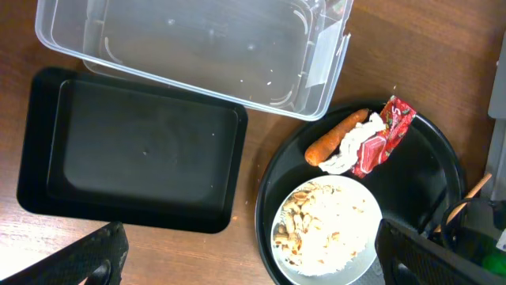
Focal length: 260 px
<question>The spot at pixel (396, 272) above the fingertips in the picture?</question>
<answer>No.</answer>
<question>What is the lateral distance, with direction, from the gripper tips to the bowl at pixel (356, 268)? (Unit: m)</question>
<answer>Close to 0.170 metres to the right.</answer>
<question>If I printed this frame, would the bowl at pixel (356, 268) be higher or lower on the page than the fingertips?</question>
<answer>In the frame, the bowl at pixel (356, 268) appears lower than the fingertips.</answer>
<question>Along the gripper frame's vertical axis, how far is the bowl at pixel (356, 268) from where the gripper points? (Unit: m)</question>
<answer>It's 0.301 metres down.</answer>
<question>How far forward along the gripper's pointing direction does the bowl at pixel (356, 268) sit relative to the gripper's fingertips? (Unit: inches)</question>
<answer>Roughly 8.6 inches.</answer>
